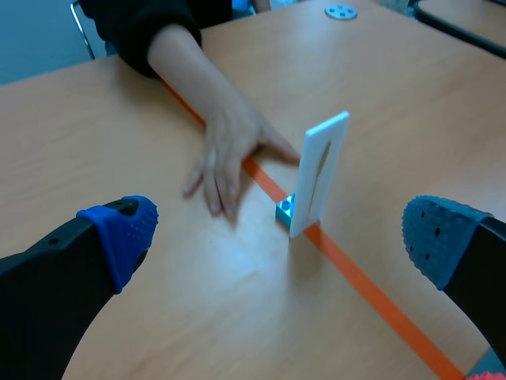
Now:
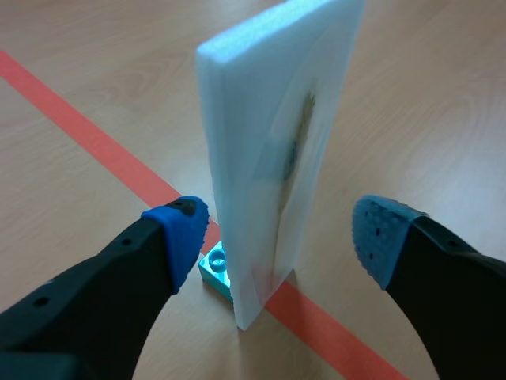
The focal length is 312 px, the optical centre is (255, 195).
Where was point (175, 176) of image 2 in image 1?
[267, 167]
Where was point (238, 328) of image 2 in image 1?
[289, 237]
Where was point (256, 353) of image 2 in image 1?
[296, 249]
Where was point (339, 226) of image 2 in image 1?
[347, 206]
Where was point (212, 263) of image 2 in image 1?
[283, 205]
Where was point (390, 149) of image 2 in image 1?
[387, 174]
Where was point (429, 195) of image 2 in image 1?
[402, 201]
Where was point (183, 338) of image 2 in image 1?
[264, 236]
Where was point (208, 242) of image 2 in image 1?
[280, 201]
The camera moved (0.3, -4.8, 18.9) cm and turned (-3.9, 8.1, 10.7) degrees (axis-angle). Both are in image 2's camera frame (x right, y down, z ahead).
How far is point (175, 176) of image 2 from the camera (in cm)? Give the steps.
Match in image 1: (267, 167)
Lens distortion: small
With the camera's turn undone = (267, 167) rotated by (3.9, -8.1, -10.7) degrees = (215, 148)
Parallax in x = 215 - 175 = 40 px
Pixels from centre = 215 - 255 = -40 px
Depth = (focal length * move right - pixels from centre * move ahead) / parallax = (312 * 0.3 - (-40) * 18.9) / 40 = (93.6 - (-756)) / 40 = 849.6 / 40 = 21.2 cm
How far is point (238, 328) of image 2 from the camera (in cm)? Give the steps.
Match in image 1: (289, 237)
Lens distortion: small
With the camera's turn undone = (289, 237) rotated by (3.9, -8.1, -10.7) degrees = (250, 213)
Parallax in y = 213 - 328 = -115 px
Pixels from centre = 213 - 195 = 18 px
Depth = (focal length * move down - pixels from centre * move ahead) / parallax = (312 * (-4.8) - 18 * 18.9) / (-115) = (-1497.6 - 340.2) / (-115) = -1837.8 / (-115) = 16.0 cm
